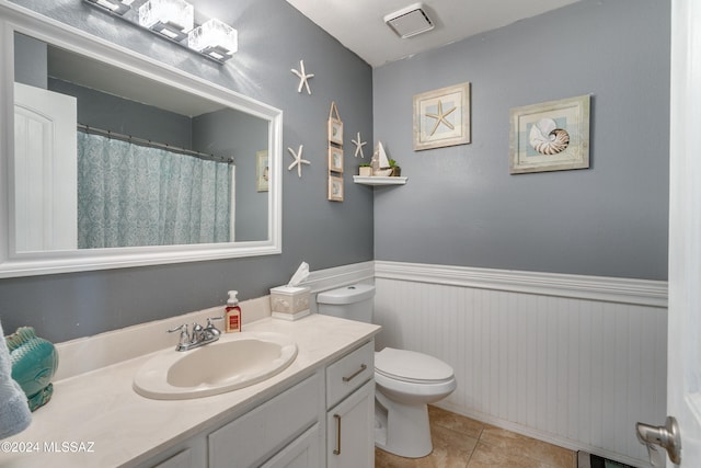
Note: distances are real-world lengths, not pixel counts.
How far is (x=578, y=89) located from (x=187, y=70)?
1938 millimetres

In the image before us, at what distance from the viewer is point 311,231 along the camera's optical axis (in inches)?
72.1

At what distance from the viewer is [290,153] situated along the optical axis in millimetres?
1672

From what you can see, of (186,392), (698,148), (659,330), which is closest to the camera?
(698,148)

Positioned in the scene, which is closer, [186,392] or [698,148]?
[698,148]

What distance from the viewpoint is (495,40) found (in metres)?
1.91

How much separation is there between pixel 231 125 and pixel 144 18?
0.44 m

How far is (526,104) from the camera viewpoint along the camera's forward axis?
72.1 inches

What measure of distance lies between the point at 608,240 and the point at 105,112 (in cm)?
229

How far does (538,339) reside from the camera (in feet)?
5.92

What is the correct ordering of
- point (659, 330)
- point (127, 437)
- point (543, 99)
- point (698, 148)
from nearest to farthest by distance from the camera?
point (698, 148), point (127, 437), point (659, 330), point (543, 99)

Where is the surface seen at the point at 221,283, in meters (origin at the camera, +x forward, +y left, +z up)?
(1.34, 0.55, -0.21)

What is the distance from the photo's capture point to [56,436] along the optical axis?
652 mm

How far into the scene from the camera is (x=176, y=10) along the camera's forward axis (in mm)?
1089

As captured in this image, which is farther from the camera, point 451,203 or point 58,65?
point 451,203

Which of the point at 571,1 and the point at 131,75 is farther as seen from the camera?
the point at 571,1

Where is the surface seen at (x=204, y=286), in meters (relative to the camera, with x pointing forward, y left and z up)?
(1.27, 0.60, -0.22)

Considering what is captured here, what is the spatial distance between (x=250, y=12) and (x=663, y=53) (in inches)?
77.7

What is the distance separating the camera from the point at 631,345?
1566mm

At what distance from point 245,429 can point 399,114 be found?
212 cm

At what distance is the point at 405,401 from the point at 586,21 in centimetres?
224

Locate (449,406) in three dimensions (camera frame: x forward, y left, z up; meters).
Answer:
(2.08, -0.66, -1.15)

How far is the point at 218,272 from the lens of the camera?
133 centimetres
